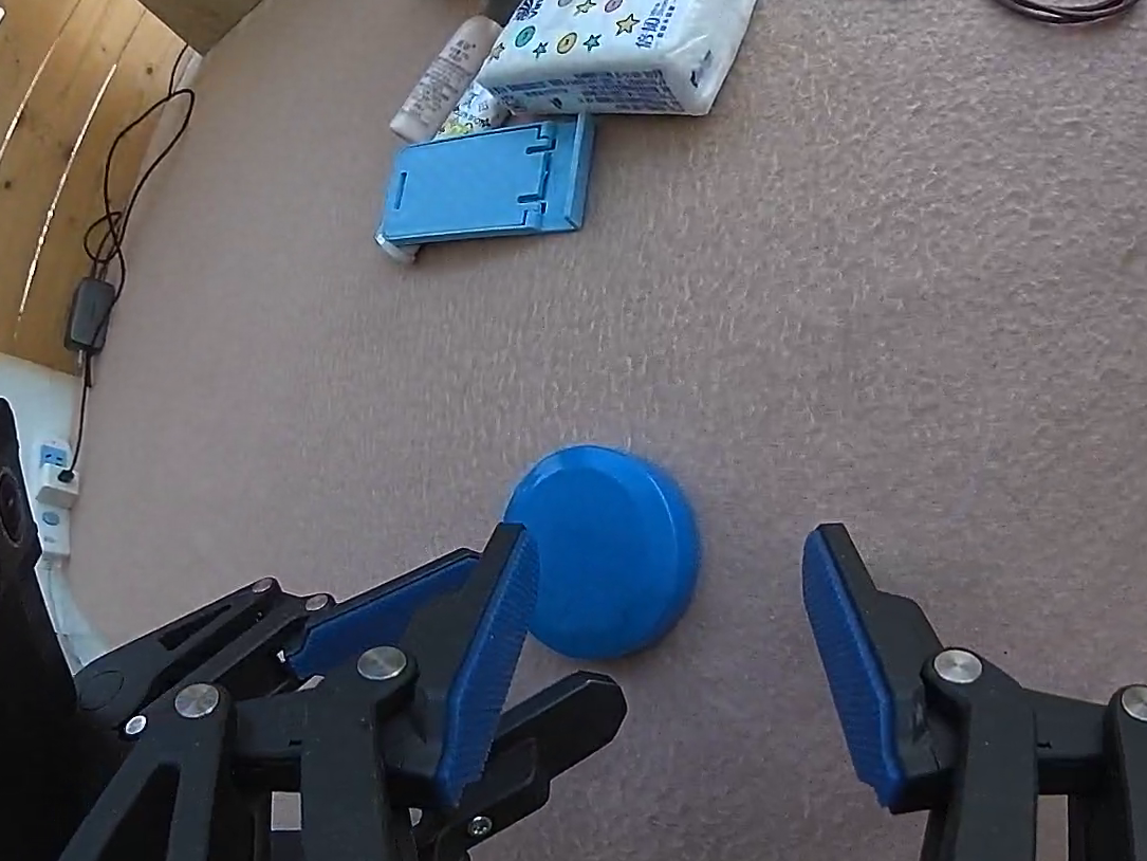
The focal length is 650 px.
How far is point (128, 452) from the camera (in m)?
0.348
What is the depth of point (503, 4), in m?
0.213
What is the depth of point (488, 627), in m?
0.088
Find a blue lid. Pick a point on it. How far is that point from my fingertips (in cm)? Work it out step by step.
Where the fingertips would meet: pixel (673, 551), depth ≈ 12.9 cm
Blue lid: pixel (608, 521), depth ≈ 14.0 cm
Forward = object depth − fingertip depth = 14.0 − 12.9 = 1.1 cm
Right of the fingertips ≈ -1.4 cm
Down from the fingertips ≈ -0.4 cm
Distance = √(forward² + right² + down²) = √(1.1² + (-1.4)² + (-0.4)²) = 1.8 cm
